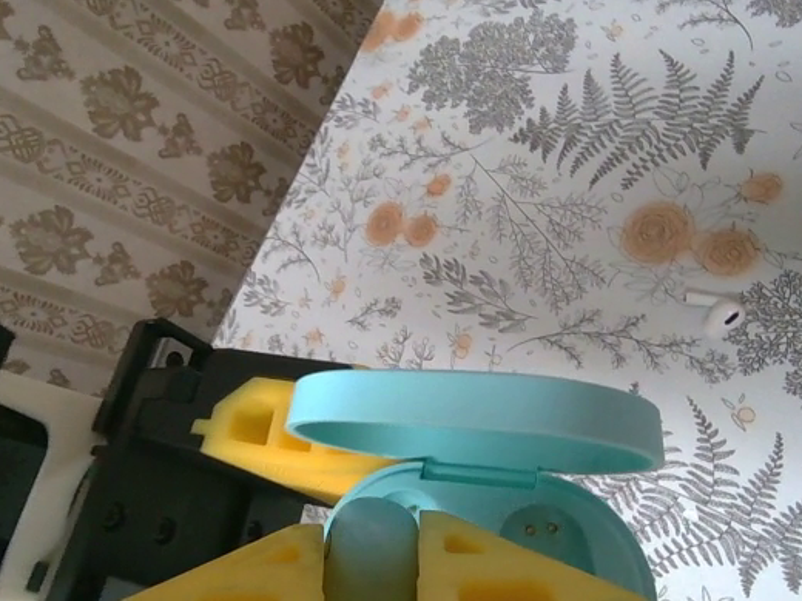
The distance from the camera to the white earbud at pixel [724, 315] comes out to 32.3 centimetres.
